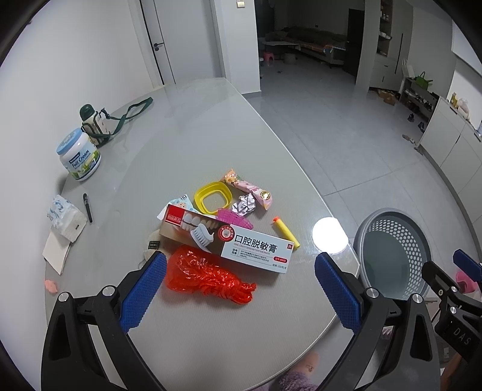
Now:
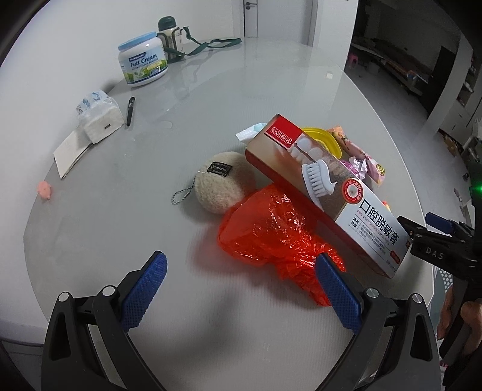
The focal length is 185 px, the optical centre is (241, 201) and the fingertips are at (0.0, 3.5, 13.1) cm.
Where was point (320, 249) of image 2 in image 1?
[217, 273]
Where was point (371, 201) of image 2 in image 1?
[243, 233]
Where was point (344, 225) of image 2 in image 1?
[228, 256]
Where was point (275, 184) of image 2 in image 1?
[181, 246]
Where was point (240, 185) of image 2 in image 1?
[167, 251]
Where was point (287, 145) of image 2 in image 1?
[178, 223]
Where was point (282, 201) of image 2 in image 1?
[186, 255]
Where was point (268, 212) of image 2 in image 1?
[177, 265]
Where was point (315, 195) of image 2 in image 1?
[203, 246]
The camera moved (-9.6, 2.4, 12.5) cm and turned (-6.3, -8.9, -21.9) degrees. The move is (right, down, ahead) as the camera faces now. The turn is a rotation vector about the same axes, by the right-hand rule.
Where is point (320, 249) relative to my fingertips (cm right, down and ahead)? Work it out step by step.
Same point in image 1: (217, 273)
Lens distortion: too large to triangulate
Estimated depth ≈ 14.5 cm
Right of the camera ≈ 6.8 cm
Down from the camera ≈ 4.1 cm
Offset = (right, down, depth) - fingertips = (6.8, 4.1, 14.5) - (0.0, 3.5, 13.1) = (6.8, 0.6, 1.4) cm
If I closed now, would that point be between the fingertips? no
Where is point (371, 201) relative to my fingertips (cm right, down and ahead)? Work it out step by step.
Same point in image 1: (243, 233)
Lens distortion: too large to triangulate
Estimated depth ≈ 14.7 cm
Right of the camera ≈ 12.6 cm
Down from the camera ≈ 0.0 cm
Offset = (right, down, depth) - fingertips = (12.6, 0.0, 14.7) - (0.0, 3.5, 13.1) = (12.6, -3.5, 1.6) cm
If I closed now, would that point be between the fingertips? no
